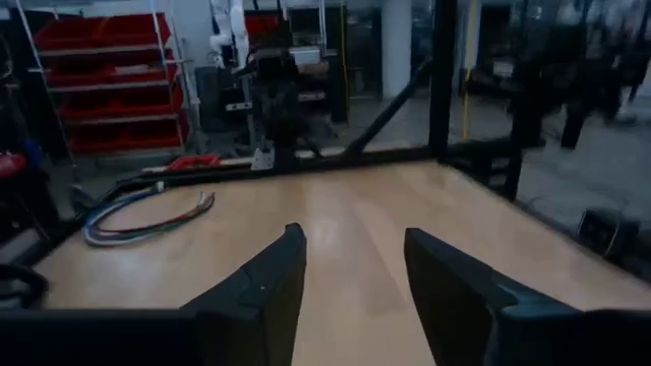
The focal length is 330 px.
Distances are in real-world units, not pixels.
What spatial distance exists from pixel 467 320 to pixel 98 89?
409.0 centimetres

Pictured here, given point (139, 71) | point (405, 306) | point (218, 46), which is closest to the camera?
point (405, 306)

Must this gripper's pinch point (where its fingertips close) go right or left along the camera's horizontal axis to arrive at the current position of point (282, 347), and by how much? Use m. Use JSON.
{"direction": "left", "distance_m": 0.020}

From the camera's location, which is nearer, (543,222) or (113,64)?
(543,222)

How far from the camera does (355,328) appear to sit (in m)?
0.315

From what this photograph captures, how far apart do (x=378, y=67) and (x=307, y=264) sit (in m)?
5.267

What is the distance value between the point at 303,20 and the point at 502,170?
4.301 m

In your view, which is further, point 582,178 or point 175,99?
point 175,99

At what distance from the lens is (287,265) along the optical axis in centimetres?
7.7

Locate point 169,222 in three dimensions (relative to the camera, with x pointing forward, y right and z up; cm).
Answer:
(53.9, -26.0, -6.0)

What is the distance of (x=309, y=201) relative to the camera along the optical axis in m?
0.601

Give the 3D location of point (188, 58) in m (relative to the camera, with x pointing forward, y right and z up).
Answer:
(3.462, -1.472, 1.350)

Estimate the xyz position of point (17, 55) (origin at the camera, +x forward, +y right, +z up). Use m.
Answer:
(3.088, -2.932, 1.235)

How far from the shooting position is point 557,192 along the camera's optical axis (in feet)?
7.707

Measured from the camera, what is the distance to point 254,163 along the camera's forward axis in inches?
30.72

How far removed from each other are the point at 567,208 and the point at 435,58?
6.462ft

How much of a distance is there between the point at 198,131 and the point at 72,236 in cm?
327.5

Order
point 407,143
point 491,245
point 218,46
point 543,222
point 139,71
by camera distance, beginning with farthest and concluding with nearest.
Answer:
1. point 139,71
2. point 218,46
3. point 407,143
4. point 543,222
5. point 491,245

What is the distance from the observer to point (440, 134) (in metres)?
0.761

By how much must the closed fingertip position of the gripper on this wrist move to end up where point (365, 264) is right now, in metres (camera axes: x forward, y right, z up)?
(0.301, 0.037, -0.079)

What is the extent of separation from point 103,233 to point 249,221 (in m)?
0.229

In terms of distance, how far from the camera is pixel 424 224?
49.4cm

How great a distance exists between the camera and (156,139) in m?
3.449

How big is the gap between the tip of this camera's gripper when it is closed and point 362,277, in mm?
293

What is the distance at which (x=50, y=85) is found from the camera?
10.483 ft

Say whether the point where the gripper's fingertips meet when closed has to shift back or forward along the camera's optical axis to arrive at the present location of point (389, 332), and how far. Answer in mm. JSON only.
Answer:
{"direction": "forward", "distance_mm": 197}

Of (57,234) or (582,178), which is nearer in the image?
(57,234)
